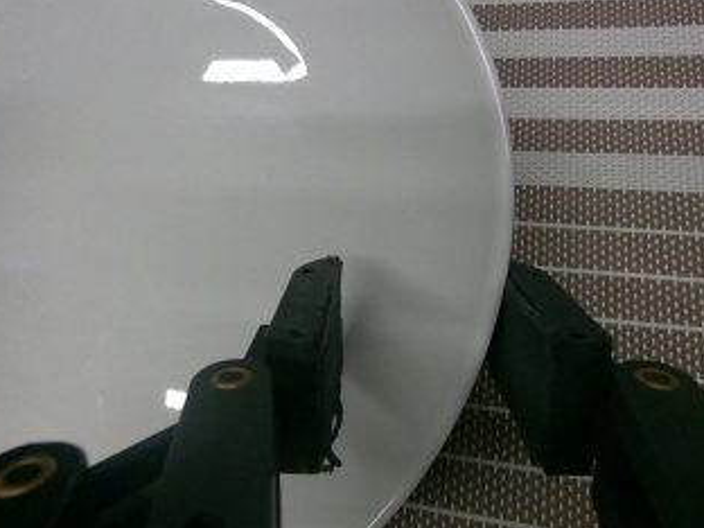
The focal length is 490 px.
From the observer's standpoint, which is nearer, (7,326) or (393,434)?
(393,434)

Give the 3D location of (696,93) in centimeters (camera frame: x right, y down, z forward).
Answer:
(9.8, -4.8, 13.4)

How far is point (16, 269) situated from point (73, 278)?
1.9 cm

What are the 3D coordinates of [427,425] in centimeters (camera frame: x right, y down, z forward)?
(1.4, 2.9, 8.8)

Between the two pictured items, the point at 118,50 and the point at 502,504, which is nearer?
the point at 502,504

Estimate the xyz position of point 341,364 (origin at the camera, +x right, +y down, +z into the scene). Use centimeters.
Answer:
(-0.2, 1.9, 9.4)

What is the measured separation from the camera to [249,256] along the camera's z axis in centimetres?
11.4

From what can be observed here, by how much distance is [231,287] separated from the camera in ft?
0.371

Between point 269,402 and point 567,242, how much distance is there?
0.322ft

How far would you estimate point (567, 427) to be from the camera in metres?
0.072

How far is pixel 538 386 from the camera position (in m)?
0.074

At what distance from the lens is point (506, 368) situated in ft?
0.285

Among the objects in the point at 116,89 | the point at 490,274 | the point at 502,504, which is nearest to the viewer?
the point at 490,274

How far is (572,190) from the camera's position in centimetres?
13.4

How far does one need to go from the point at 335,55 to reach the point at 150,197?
59 millimetres

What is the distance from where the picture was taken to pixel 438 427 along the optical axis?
88mm

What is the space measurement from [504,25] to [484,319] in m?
0.114

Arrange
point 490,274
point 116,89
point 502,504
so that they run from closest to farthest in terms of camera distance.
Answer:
point 490,274
point 502,504
point 116,89

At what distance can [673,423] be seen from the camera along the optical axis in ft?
0.189

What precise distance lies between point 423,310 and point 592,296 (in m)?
0.058

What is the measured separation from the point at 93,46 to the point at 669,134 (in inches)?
6.51

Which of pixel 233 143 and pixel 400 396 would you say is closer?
pixel 400 396

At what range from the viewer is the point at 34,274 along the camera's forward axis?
0.438ft
